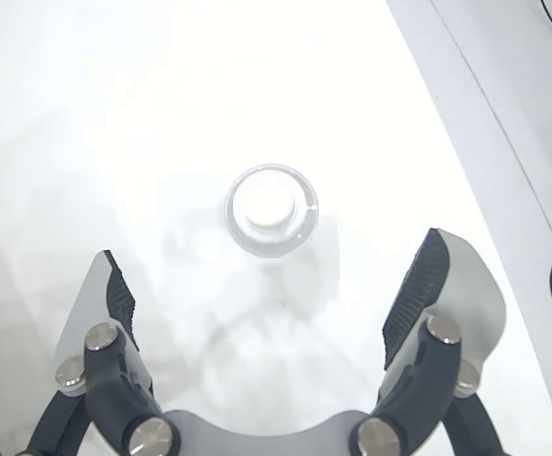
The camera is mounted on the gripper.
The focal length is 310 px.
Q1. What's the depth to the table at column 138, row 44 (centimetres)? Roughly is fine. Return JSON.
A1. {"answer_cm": 22}

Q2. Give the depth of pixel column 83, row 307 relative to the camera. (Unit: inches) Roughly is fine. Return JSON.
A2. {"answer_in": 4}

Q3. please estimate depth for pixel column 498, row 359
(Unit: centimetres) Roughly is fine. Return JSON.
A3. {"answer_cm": 22}

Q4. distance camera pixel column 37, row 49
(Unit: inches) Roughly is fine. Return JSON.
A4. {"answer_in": 9}

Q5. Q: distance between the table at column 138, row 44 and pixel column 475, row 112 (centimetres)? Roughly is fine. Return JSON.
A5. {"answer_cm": 84}

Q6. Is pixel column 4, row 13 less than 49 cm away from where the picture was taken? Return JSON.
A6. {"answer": true}

